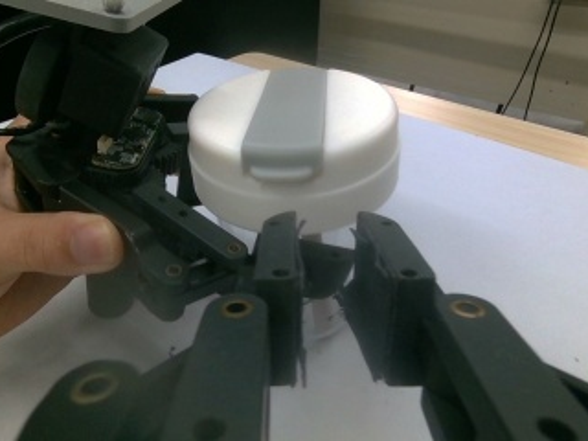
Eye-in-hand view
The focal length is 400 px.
Work out how far the point at (513, 351) is from the camera's viewpoint.
The camera is 5.6 cm from the point at (513, 351).

How much extra distance from the camera does the point at (217, 56) have compared with the point at (554, 304)?
Around 79.7 cm, I think.

Estimate depth: the point at (113, 78).
Its depth is about 12.4 cm.

Give the depth of the point at (377, 160) relative to the camera.
It's roughly 12.7 cm from the lens.

